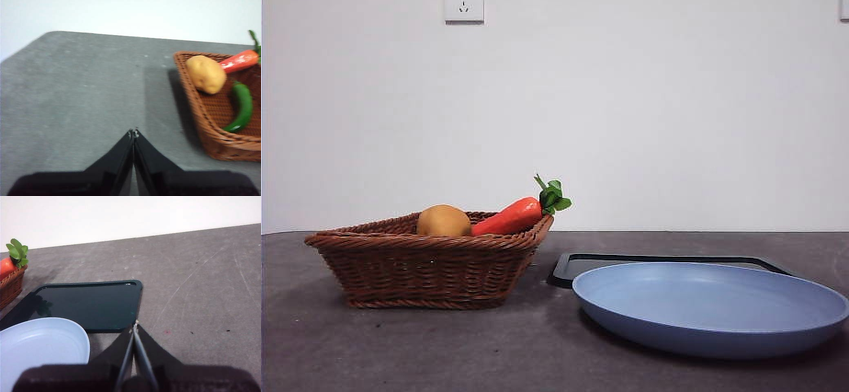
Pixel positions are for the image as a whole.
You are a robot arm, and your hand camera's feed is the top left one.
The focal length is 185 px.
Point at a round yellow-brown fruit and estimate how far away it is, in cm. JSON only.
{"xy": [207, 73], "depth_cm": 35.7}
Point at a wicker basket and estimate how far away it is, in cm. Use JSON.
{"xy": [195, 118], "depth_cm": 25.2}
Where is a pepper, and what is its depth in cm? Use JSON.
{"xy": [243, 107], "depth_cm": 31.7}
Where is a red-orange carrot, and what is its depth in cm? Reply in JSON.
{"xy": [240, 60], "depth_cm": 40.8}
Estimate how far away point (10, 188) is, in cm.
21.0
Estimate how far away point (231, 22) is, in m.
0.696
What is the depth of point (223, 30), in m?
0.714
